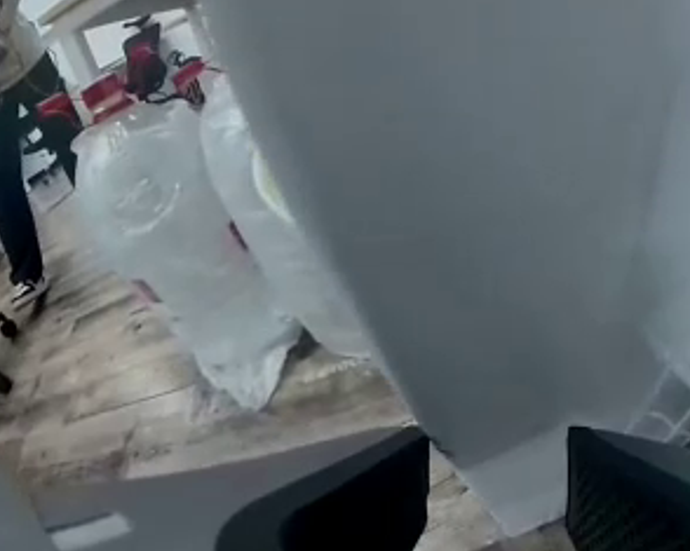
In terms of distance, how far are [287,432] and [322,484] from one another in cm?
56.6

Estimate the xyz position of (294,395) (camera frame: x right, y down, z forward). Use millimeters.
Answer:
(-93, 203, 627)

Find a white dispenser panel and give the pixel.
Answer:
(517, 141)

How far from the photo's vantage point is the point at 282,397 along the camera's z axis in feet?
2.078

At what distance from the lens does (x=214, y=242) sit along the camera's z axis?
570mm

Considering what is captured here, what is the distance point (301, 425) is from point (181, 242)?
1.077 feet

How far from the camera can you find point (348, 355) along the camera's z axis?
0.627 metres

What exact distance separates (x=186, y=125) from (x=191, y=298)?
264 millimetres

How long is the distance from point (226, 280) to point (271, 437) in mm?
261

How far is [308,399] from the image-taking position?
0.608 metres

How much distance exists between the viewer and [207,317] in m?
0.641

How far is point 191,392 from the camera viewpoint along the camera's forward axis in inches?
28.89

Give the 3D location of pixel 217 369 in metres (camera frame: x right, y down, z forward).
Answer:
(-0.253, 0.178, 0.719)

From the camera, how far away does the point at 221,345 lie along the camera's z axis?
2.253ft

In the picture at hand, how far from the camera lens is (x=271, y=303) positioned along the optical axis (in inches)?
26.37
